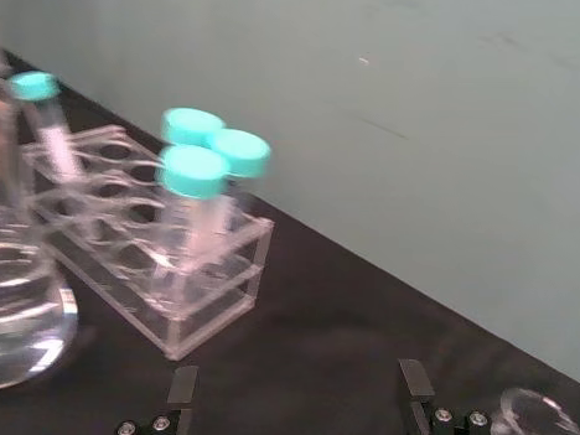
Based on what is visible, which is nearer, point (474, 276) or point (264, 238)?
point (264, 238)

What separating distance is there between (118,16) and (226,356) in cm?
92.4

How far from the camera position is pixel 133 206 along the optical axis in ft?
1.209

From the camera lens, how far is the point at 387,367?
0.334 m

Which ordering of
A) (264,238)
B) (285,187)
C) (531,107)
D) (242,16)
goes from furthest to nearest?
(285,187) > (242,16) > (531,107) > (264,238)

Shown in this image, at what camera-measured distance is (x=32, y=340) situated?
0.260 metres

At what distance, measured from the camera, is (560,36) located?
1.927 ft

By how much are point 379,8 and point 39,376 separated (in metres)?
0.642

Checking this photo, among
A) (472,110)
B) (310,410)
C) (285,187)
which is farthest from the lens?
(285,187)

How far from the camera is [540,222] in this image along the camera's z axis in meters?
0.688

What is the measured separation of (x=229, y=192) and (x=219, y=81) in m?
0.689

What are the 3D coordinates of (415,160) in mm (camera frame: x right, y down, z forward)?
(194, -88, 758)

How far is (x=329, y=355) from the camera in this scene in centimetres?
33.1

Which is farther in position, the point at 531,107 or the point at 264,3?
the point at 264,3

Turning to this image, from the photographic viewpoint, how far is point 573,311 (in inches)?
28.05

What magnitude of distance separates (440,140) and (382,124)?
0.094 m

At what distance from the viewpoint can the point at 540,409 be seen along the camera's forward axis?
27.4cm

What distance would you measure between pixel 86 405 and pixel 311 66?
0.658 m

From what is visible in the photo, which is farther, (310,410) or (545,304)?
(545,304)

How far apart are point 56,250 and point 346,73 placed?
0.553 m

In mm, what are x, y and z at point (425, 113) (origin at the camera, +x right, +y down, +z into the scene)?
(199, -154, 720)

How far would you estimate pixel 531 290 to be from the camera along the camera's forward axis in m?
0.736

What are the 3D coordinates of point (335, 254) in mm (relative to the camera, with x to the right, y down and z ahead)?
(39, 32, 424)
